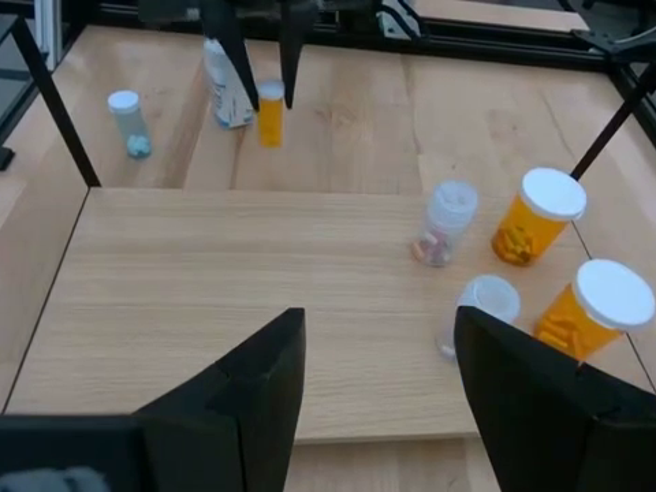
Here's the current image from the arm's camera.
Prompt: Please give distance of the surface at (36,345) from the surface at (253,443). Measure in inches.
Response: approx 10.7 in

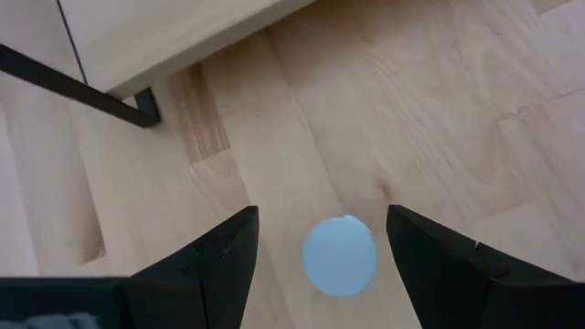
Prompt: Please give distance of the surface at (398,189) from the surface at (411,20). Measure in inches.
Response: approx 3.9 in

